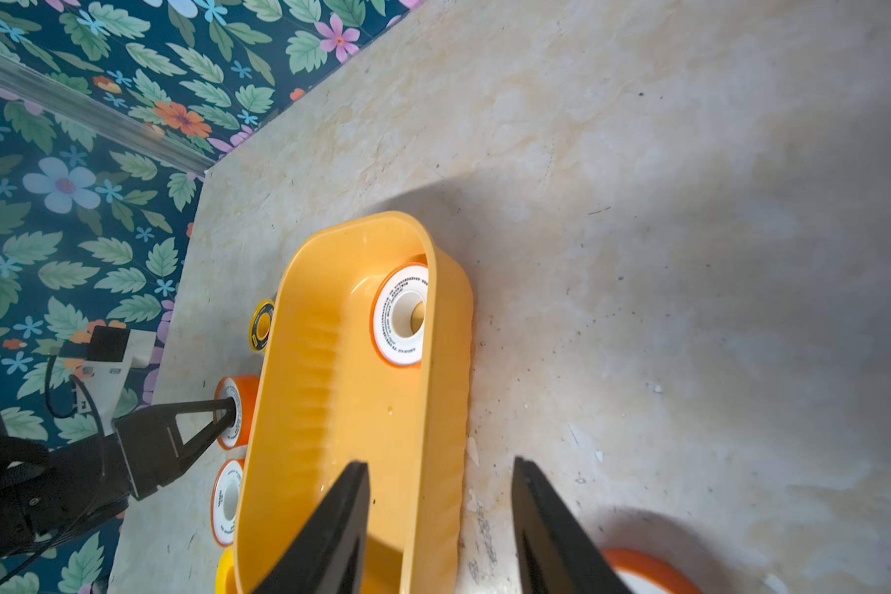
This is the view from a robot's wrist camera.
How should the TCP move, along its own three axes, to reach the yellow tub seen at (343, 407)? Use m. Left: 0.073 m, down: 0.121 m and forward: 0.148 m.
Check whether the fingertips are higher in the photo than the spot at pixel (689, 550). Yes.
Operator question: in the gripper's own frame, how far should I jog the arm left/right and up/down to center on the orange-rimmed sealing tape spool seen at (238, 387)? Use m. Left: 0.192 m and down: 0.141 m.
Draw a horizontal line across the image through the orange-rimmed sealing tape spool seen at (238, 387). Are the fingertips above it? No.
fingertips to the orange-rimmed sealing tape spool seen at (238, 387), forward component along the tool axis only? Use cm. ~19.3 cm.
